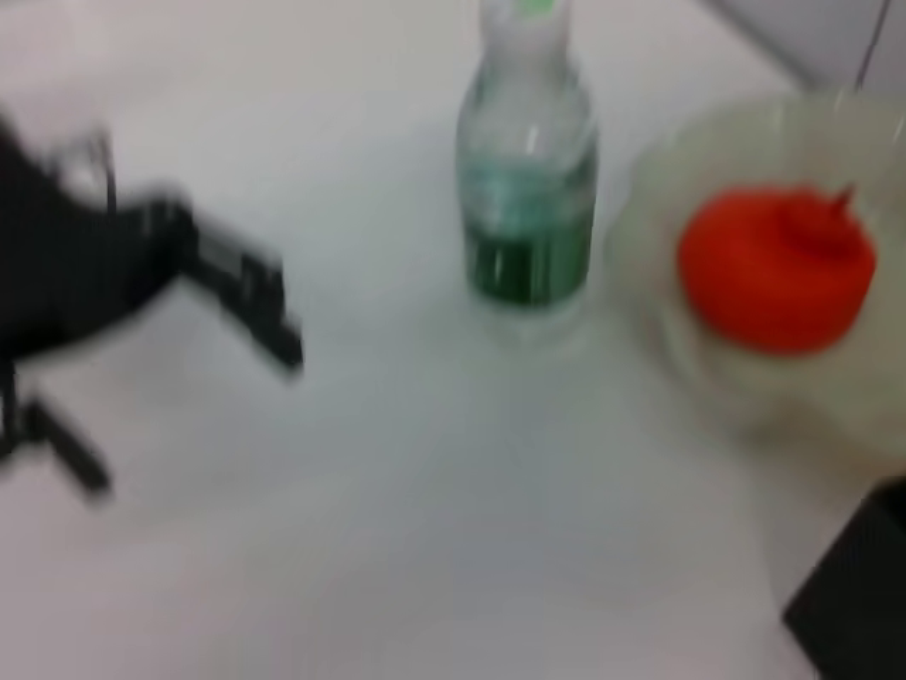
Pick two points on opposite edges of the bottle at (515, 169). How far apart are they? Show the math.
Actual size ~ 5.6 cm
Endpoints: (457, 169), (596, 169)
Size in the image = 596 - 457 = 139 px
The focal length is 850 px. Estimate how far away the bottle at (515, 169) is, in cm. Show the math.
Distance = focal length * actual size / size in the image = 850 * 5.6 / 139 = 34.2 cm
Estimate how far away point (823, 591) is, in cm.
28.7
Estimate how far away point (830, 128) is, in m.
0.435
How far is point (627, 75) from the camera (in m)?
0.563
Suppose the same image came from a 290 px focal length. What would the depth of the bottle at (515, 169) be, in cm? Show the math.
Distance = focal length * actual size / size in the image = 290 * 5.6 / 139 = 11.7 cm
